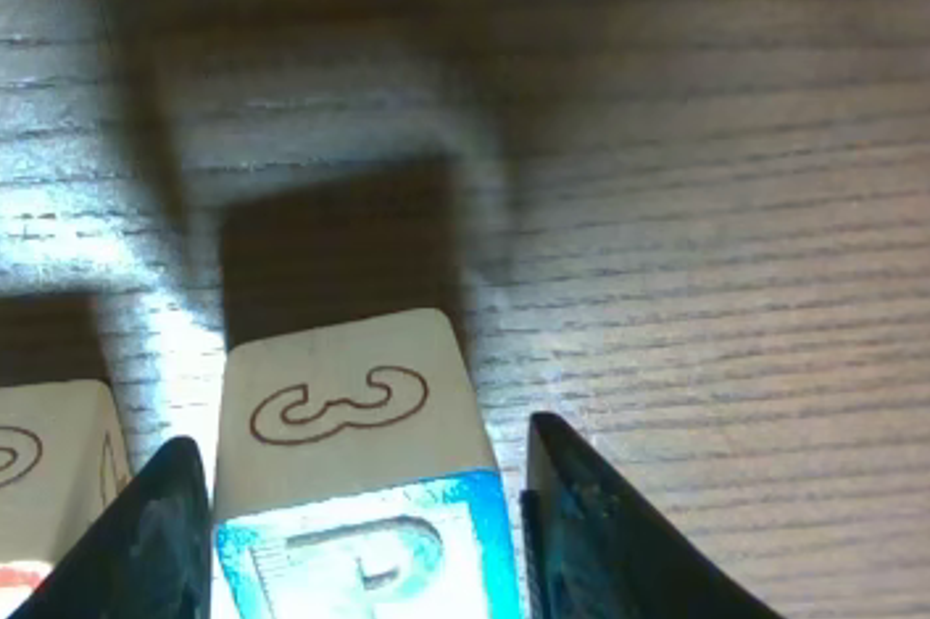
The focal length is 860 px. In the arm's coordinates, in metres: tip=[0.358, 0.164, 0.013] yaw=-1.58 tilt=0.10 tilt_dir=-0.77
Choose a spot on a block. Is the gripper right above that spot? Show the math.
Block: pixel (364, 546)
Going straight down, the gripper lands at: (340, 501)
Error right in the picture ≈ 0.003 m
Error up in the picture ≈ 0.001 m
Picture right, in the arm's axes = (cos(yaw), sin(yaw)) = (cos(-1.58), sin(-1.58)) = (-0.009, -1.000)
Picture up, in the arm's axes = (-sin(yaw), cos(yaw)) = (1.000, -0.009)
Move = error right * picture right + error up * picture up = 0.003 * (-0.009, -1.000) + 0.001 * (1.000, -0.009) = (0.001, -0.003) m
Goal = tip + move = (0.358, 0.164) + (0.001, -0.003) = (0.359, 0.161) m
Distance to move = sqrt(0.001^2 + (-0.003)^2) = 0.003 m
Lined up (within 0.02 m)? 0.003 < 0.02, so yes
